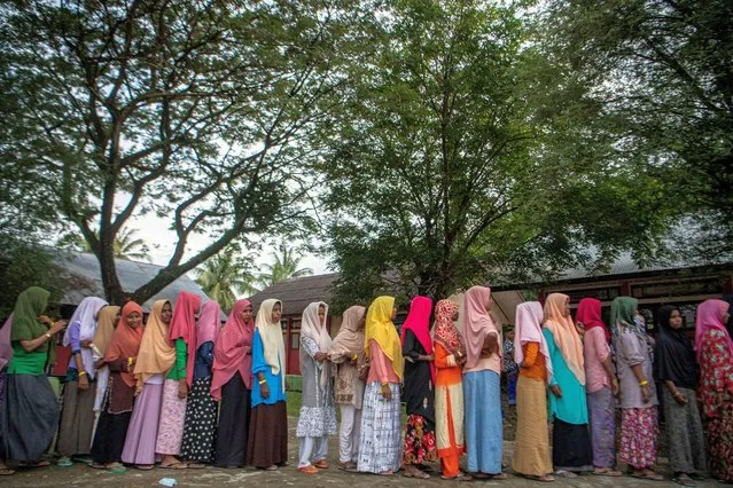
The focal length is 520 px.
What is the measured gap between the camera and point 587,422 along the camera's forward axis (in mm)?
5387

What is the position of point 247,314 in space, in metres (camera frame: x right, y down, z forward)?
(-1.31, 0.77, 5.69)

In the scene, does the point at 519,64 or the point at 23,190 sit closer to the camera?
the point at 23,190

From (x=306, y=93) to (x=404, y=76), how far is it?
2.37 metres

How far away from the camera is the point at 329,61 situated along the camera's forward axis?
936 centimetres

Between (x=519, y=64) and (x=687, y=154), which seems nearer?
(x=687, y=154)

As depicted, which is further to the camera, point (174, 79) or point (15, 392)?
point (174, 79)

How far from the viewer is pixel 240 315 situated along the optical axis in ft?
18.5

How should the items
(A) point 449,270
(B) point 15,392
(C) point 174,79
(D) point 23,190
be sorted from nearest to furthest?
(B) point 15,392
(D) point 23,190
(C) point 174,79
(A) point 449,270

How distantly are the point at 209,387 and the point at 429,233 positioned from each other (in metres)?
6.61

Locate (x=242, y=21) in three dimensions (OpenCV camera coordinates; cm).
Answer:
(-203, -366, 851)

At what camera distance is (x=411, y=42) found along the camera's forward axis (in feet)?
35.5

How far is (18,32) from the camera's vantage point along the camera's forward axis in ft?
25.4

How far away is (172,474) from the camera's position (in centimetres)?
495

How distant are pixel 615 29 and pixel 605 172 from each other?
2.14 metres

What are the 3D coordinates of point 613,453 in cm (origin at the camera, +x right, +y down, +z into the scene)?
(257, 218, 539)

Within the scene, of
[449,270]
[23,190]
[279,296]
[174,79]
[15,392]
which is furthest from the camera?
[279,296]

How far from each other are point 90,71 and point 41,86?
969 millimetres

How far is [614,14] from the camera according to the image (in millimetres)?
7871

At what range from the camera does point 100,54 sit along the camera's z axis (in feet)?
28.2

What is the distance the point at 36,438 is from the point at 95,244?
19.7 ft

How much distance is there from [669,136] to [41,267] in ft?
35.0

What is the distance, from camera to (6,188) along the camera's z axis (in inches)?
267
